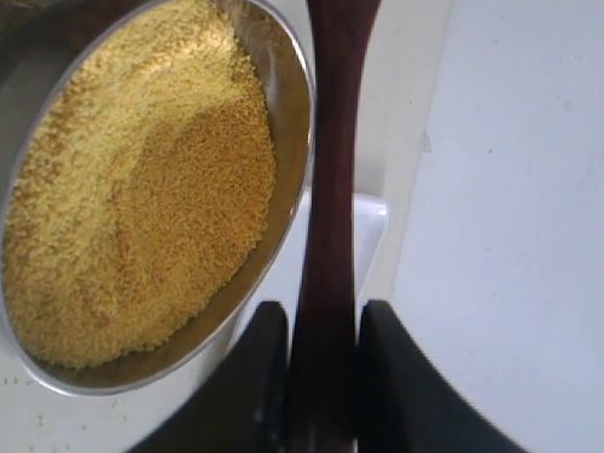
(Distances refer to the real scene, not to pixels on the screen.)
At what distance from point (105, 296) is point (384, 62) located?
0.303 meters

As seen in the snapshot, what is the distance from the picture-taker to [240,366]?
9.1 centimetres

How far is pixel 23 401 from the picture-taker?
0.266 metres

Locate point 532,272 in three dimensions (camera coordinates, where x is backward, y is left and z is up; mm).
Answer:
(-554, -215, -43)

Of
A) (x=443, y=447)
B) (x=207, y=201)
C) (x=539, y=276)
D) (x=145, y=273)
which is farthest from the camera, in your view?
(x=539, y=276)

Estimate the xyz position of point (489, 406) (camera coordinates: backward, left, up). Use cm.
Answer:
(-64.6, -20.1, -19.1)

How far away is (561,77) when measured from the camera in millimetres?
470

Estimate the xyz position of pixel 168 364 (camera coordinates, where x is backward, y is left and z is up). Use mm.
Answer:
(-229, 49, -51)

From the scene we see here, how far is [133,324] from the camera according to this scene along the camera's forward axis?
217 millimetres

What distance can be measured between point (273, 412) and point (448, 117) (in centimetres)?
49.4

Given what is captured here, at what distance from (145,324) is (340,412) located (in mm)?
137

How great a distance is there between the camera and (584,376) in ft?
1.849

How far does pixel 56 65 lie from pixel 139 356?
0.392 feet

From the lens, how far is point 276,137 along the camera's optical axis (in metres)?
0.256

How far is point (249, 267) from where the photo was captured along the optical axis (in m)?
0.263

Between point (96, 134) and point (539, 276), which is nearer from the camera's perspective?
point (96, 134)

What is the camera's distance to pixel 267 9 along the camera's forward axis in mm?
195

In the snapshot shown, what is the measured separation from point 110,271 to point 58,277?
0.96 inches

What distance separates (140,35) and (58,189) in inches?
1.98

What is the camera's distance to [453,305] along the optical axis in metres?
0.622

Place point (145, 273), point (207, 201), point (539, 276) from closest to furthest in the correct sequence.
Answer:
point (145, 273)
point (207, 201)
point (539, 276)

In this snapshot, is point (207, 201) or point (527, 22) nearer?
point (207, 201)

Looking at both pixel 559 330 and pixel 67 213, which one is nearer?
pixel 67 213
